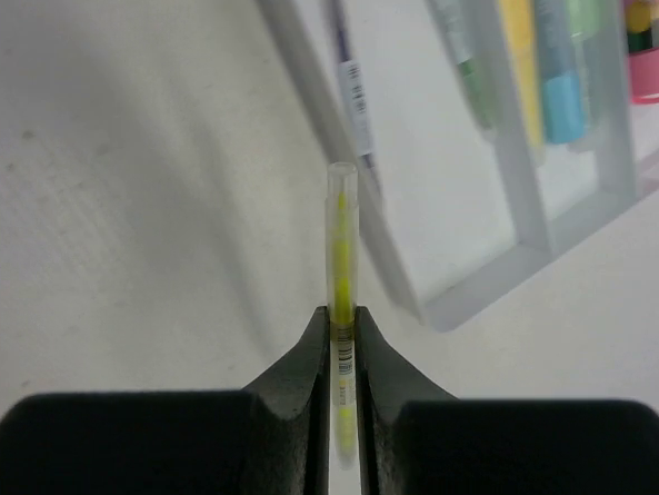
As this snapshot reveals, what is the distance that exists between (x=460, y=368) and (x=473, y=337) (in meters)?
0.026

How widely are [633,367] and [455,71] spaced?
1.148 ft

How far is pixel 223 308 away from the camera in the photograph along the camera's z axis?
24.7cm

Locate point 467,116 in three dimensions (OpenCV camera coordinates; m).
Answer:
(0.084, -0.080, 0.262)

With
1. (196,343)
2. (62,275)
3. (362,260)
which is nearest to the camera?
(62,275)

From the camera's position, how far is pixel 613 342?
385 mm

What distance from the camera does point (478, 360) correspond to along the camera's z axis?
0.330 metres

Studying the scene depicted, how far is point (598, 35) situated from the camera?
0.255m

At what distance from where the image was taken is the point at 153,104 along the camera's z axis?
0.206 metres

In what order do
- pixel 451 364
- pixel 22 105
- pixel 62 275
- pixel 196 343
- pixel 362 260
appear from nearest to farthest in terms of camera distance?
pixel 22 105 → pixel 62 275 → pixel 196 343 → pixel 362 260 → pixel 451 364

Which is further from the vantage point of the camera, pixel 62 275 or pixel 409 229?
pixel 409 229

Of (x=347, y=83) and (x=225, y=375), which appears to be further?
(x=225, y=375)

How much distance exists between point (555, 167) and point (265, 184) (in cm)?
20.4

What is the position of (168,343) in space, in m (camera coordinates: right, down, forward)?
(-0.088, 0.052, 0.241)

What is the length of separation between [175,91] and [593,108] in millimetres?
258

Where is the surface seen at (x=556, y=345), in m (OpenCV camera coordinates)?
(0.191, 0.082, 0.357)

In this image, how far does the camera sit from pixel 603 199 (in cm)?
30.7

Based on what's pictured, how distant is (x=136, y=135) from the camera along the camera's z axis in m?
0.207

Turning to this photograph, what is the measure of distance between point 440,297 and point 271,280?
0.381 feet

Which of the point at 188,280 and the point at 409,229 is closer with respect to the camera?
the point at 188,280

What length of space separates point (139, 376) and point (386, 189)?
17.4 cm

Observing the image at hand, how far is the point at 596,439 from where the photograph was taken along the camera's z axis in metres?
0.031

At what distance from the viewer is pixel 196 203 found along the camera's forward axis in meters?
0.225
